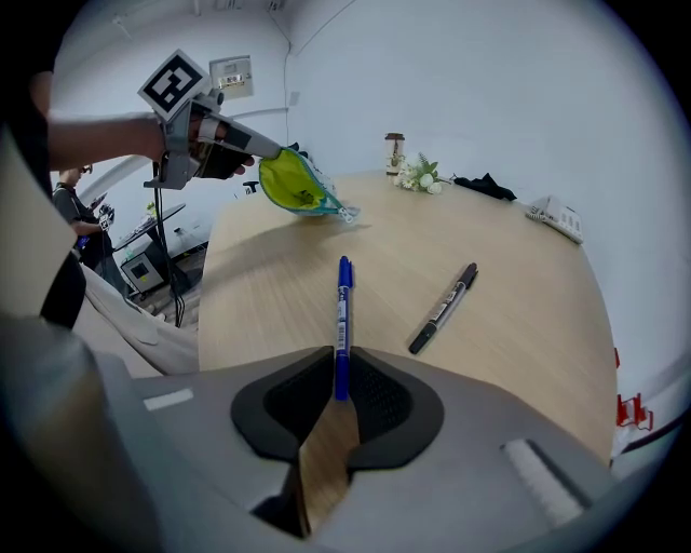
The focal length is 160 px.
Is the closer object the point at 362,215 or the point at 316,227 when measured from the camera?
the point at 316,227

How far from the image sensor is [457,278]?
0.171m

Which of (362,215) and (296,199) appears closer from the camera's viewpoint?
(296,199)

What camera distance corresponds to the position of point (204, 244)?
1925mm

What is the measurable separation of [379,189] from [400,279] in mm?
404

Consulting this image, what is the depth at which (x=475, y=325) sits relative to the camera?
12.3 cm

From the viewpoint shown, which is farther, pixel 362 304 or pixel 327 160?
pixel 327 160

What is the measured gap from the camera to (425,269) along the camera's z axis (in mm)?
185

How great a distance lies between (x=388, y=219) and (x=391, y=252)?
0.109 meters

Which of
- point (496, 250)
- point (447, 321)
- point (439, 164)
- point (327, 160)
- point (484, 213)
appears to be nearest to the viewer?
point (447, 321)

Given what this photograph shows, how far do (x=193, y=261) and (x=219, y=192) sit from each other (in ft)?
3.190

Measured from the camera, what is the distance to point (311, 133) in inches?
60.01

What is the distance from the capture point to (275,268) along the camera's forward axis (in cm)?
19.7

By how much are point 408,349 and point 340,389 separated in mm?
58

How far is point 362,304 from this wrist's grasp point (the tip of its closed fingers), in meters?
0.056

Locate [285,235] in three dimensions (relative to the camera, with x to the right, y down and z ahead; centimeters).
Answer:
(-10.0, -6.0, 26.3)

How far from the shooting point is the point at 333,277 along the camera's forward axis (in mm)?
182

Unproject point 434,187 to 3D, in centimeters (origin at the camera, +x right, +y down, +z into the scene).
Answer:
(26.6, -25.0, 42.1)

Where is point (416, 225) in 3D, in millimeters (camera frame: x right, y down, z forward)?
(128, -84, 276)

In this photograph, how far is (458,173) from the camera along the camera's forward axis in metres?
0.653

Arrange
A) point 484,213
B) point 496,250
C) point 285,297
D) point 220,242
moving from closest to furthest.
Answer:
point 285,297, point 496,250, point 220,242, point 484,213

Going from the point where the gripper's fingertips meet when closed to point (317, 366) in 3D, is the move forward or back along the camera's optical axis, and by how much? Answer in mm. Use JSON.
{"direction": "back", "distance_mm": 20}

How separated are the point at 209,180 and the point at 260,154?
2.366 metres

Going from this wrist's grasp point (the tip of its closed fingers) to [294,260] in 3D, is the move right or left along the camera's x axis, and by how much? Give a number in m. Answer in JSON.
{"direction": "left", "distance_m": 0.059}

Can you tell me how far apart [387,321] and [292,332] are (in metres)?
0.082

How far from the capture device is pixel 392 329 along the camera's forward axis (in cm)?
13.0

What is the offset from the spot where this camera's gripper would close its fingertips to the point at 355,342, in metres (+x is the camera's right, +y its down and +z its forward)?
(0.015, 0.004, 0.017)
